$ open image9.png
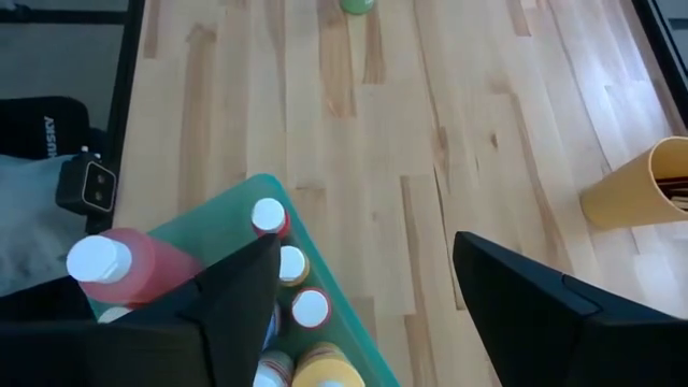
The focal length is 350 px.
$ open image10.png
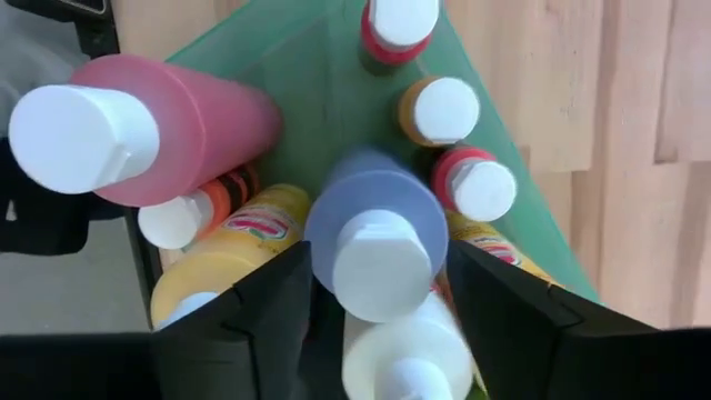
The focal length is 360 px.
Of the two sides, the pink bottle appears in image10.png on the left.
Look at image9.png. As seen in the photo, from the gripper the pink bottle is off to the left.
